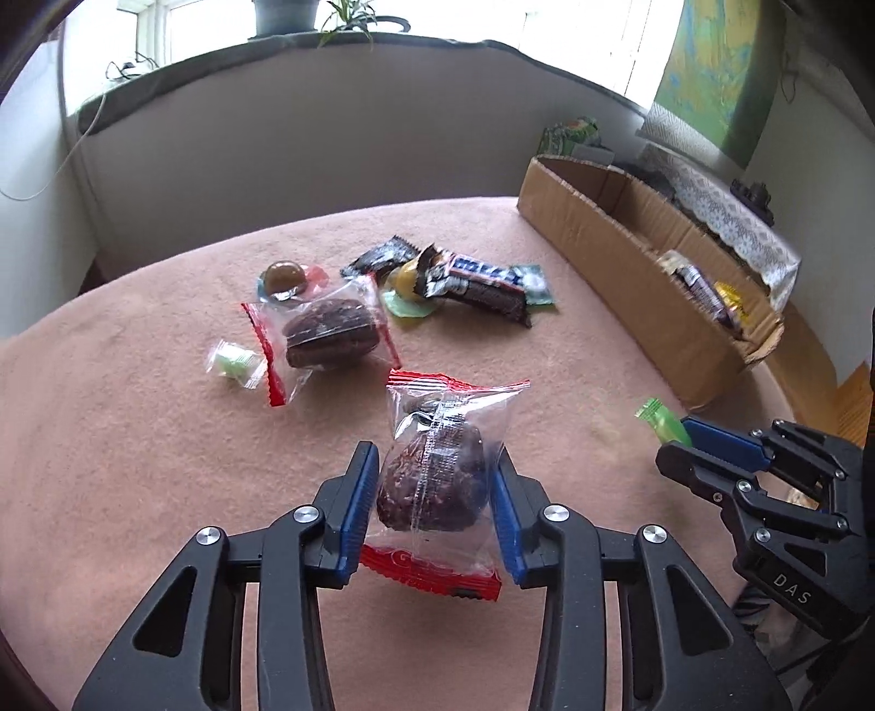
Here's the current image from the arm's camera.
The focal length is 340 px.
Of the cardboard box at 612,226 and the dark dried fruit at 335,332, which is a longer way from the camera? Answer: The cardboard box
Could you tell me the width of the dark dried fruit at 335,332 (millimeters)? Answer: About 45 mm
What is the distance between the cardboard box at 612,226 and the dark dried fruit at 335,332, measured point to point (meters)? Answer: About 0.20 m
